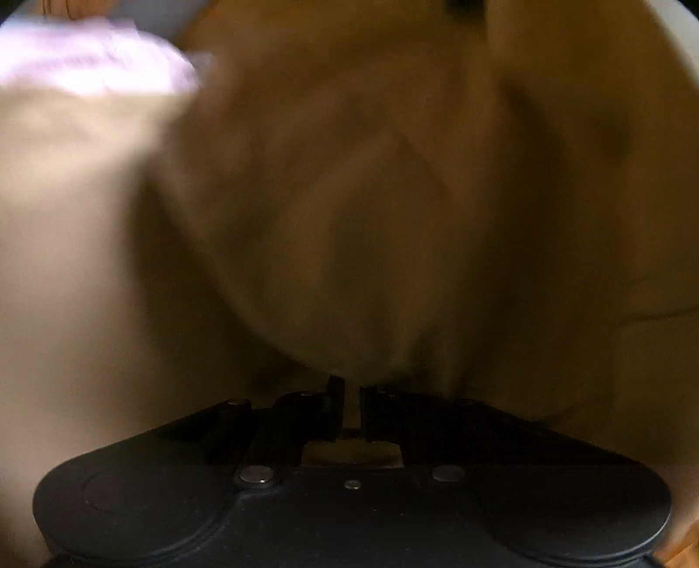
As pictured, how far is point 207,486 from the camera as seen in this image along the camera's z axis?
52 mm

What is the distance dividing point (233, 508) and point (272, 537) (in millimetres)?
10

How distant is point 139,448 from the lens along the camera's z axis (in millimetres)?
58

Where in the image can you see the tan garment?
(350, 197)

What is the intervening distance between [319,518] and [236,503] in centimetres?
1.6

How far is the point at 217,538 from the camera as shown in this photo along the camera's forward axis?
39 mm

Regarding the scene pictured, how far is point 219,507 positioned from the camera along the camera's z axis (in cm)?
4.7

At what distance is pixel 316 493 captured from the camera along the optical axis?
54 millimetres

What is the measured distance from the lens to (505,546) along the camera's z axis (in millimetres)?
39

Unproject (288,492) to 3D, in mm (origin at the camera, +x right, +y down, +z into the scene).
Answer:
(-13, 36, 54)

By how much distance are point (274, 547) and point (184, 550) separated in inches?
0.59

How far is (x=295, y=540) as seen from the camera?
42 mm

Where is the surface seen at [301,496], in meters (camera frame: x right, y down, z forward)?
(-0.010, 0.037, 0.053)

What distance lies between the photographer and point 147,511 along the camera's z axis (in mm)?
41
